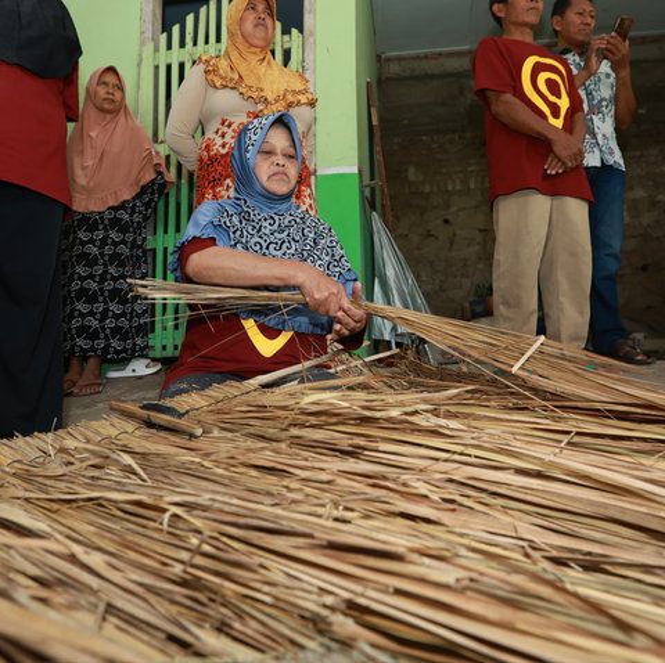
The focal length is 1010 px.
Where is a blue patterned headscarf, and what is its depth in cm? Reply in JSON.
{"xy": [269, 229], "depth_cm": 332.1}
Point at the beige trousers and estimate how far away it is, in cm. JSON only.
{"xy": [543, 265], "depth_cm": 432.2}
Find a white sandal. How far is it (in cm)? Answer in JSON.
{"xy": [136, 368], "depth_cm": 473.4}
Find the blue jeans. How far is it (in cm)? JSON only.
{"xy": [606, 253], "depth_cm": 470.4}
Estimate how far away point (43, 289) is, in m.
3.741
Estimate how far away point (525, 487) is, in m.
2.258
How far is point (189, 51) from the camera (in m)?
5.243
